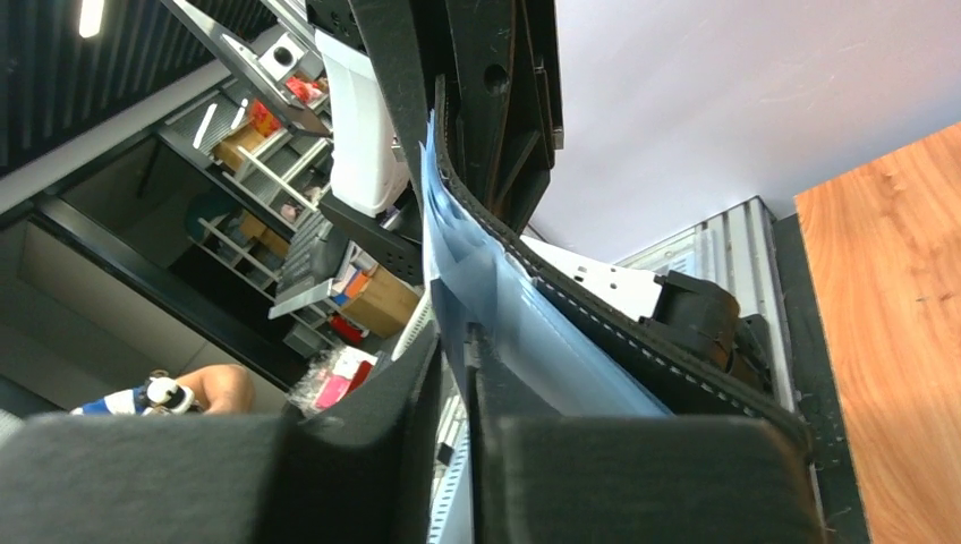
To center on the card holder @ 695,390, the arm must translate right.
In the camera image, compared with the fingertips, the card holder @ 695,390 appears lower.
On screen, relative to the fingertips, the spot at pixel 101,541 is lower.
